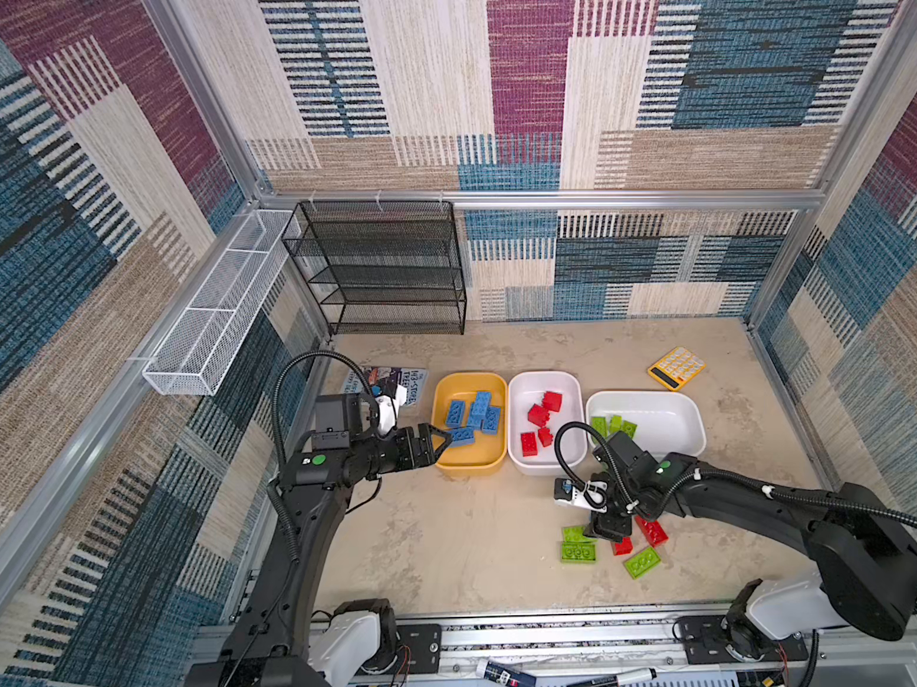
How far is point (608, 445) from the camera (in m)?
0.684
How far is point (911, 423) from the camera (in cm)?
77.2
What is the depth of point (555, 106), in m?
0.843
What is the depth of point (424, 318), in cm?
125.9
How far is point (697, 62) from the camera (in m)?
0.794
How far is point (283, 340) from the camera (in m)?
1.068
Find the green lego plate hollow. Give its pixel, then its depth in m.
(571, 553), 0.831 m
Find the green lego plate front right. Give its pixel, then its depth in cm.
(644, 561), 82.9 cm
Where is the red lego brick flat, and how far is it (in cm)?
(531, 442), 97.5 cm
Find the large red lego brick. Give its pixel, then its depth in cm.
(539, 416), 101.7 cm
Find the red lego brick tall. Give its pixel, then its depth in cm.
(552, 401), 103.9 cm
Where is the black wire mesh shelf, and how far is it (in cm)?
(374, 267), 112.0 cm
